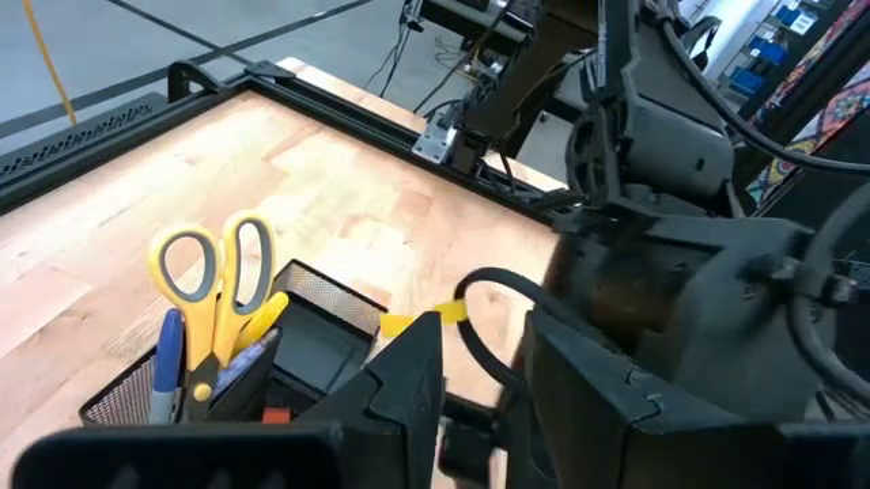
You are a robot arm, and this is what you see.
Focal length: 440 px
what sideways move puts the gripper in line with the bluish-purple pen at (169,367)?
16.7 cm left
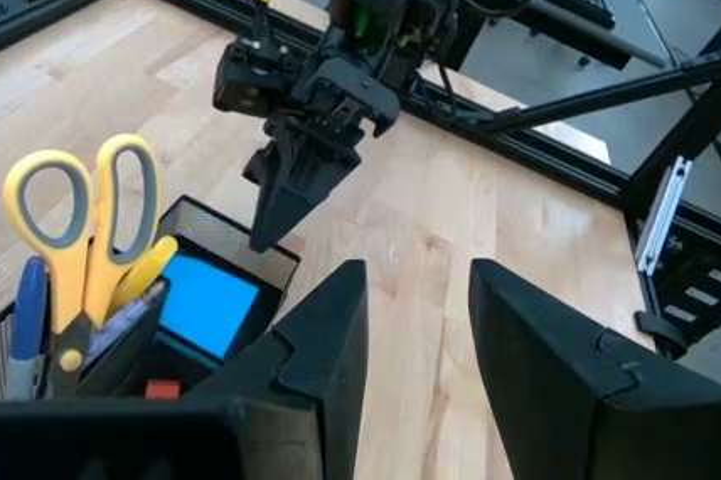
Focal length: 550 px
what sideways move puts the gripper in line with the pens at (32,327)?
16.6 cm left
